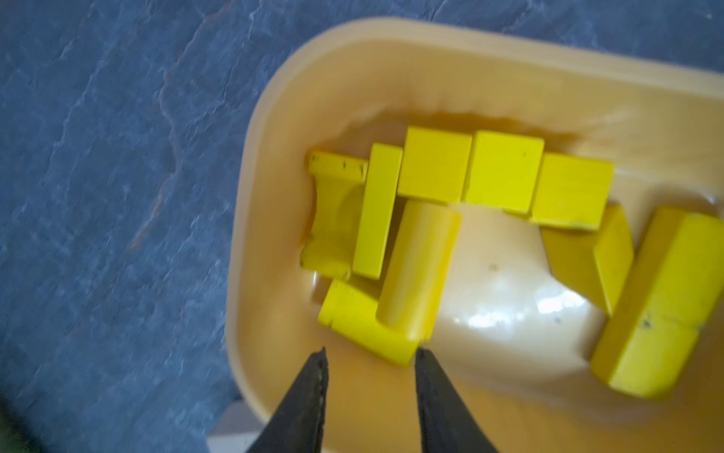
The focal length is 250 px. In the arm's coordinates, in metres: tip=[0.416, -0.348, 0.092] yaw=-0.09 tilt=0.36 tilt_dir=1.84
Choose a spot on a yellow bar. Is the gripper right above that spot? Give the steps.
Yellow bar: pixel (385, 156)
Where the gripper would land: (374, 317)
Error right in the picture: about 0.006 m
Error up in the picture: about 0.076 m
Picture right, in the arm's axes = (cos(yaw), sin(yaw)) = (cos(-0.09), sin(-0.09)) = (0.996, -0.090)
Picture up, in the arm's axes = (-sin(yaw), cos(yaw)) = (0.090, 0.996)
Move = error right * picture right + error up * picture up = 0.006 * (0.996, -0.090) + 0.076 * (0.090, 0.996) = (0.013, 0.075) m
Target = tip + move = (0.416, -0.348) + (0.013, 0.075) = (0.429, -0.273) m
Length of the move = sqrt(0.013^2 + 0.075^2) = 0.076 m
Lined up (within 0.02 m)? 0.076 >= 0.02, so no
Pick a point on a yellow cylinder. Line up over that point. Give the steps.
Yellow cylinder: pixel (408, 305)
Where the gripper would land: (374, 317)
Error right in the picture: about 0.017 m
Error up in the picture: about 0.009 m
Picture right, in the arm's axes = (cos(yaw), sin(yaw)) = (cos(-0.09), sin(-0.09)) = (0.996, -0.090)
Picture up, in the arm's axes = (-sin(yaw), cos(yaw)) = (0.090, 0.996)
Move = error right * picture right + error up * picture up = 0.017 * (0.996, -0.090) + 0.009 * (0.090, 0.996) = (0.018, 0.007) m
Target = tip + move = (0.416, -0.348) + (0.018, 0.007) = (0.434, -0.341) m
Length of the move = sqrt(0.018^2 + 0.007^2) = 0.019 m
Already lined up (within 0.02 m)? 0.019 < 0.02, so yes
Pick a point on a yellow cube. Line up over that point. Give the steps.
Yellow cube: pixel (436, 154)
Where the gripper would land: (374, 317)
Error right in the picture: about 0.029 m
Error up in the picture: about 0.076 m
Picture right, in the arm's axes = (cos(yaw), sin(yaw)) = (cos(-0.09), sin(-0.09)) = (0.996, -0.090)
Picture up, in the arm's axes = (-sin(yaw), cos(yaw)) = (0.090, 0.996)
Move = error right * picture right + error up * picture up = 0.029 * (0.996, -0.090) + 0.076 * (0.090, 0.996) = (0.036, 0.073) m
Target = tip + move = (0.416, -0.348) + (0.036, 0.073) = (0.452, -0.275) m
Length of the move = sqrt(0.036^2 + 0.073^2) = 0.081 m
Already lined up (within 0.02 m)? 0.081 >= 0.02, so no
